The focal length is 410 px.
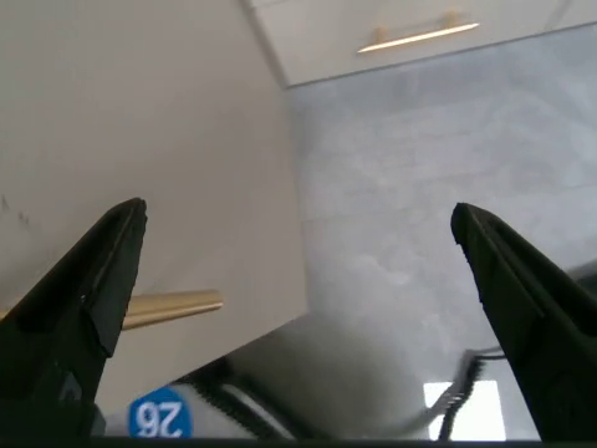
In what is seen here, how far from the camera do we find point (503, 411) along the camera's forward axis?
718 mm

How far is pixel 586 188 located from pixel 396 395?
0.487m

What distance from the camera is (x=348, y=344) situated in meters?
0.783

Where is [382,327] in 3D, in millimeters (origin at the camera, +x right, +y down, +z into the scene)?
(154, 193, 776)

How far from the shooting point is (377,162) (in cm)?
80.2

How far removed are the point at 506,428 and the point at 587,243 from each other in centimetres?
34.1

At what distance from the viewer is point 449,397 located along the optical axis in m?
0.747

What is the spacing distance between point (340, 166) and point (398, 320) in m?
0.312

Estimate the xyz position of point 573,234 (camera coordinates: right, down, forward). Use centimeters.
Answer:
(46.7, 1.8, 73.0)

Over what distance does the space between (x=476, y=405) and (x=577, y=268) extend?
0.289m

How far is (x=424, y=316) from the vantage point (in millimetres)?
762

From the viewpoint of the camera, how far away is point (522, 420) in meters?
0.718

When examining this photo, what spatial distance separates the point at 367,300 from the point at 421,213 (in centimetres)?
19.0

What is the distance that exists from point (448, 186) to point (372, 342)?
32.2 cm

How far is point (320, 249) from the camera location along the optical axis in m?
0.807

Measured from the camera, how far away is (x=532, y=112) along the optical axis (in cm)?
76.2

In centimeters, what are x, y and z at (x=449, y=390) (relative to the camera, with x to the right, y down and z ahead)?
(26.6, 29.5, 74.8)

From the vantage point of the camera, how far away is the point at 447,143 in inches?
30.82
